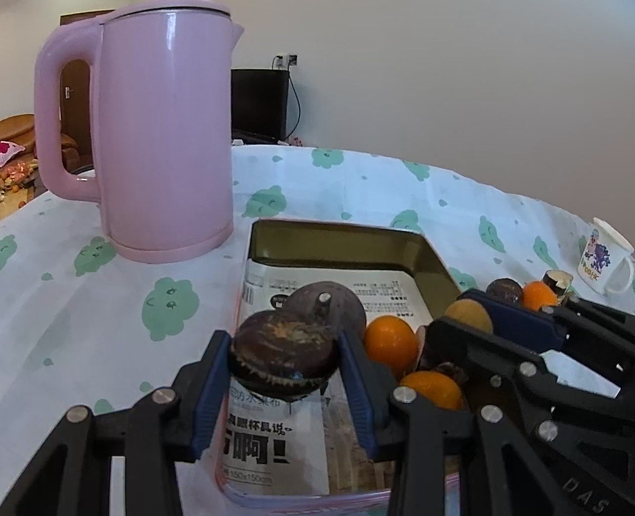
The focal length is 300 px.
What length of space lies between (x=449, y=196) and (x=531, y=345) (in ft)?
1.088

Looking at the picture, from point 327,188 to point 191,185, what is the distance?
0.186 m

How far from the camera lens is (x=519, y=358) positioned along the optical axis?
0.089 meters

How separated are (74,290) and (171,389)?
197 millimetres

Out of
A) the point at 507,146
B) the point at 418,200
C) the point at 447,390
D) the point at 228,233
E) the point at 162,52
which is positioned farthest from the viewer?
the point at 507,146

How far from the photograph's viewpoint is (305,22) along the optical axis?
1.373 m

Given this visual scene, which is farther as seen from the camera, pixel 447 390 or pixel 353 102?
pixel 353 102

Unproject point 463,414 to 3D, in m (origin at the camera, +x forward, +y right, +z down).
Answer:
(0.073, 0.045, 0.046)

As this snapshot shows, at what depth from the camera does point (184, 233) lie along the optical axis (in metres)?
0.245

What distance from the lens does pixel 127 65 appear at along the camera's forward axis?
0.156 m

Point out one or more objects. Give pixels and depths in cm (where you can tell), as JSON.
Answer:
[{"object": "dark brown fruit", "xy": [283, 351], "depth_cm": 10.4}, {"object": "kettle", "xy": [165, 132], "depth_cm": 19.8}, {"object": "tablecloth", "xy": [23, 319]}, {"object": "tin", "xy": [341, 233], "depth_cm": 25.2}]

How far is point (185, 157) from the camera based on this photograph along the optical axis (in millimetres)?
218

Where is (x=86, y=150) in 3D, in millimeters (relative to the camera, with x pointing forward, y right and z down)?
(2887, -2969, -1452)

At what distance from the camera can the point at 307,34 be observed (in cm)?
140.2

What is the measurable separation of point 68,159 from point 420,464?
3318 mm

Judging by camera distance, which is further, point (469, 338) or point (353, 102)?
point (353, 102)

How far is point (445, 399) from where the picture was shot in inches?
5.31

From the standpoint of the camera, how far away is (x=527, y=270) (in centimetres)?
34.0
